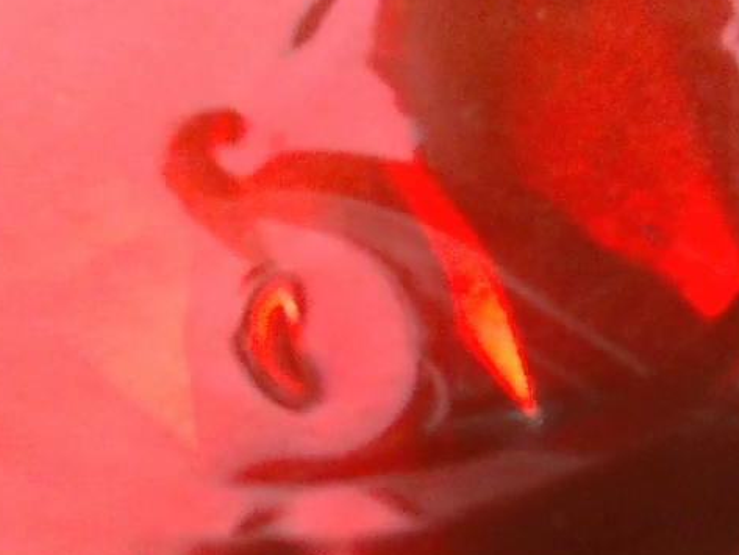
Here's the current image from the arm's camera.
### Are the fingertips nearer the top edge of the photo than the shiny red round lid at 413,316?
No.

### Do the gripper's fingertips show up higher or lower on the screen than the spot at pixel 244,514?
Higher.

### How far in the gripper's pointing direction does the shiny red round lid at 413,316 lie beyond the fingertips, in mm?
29 mm.

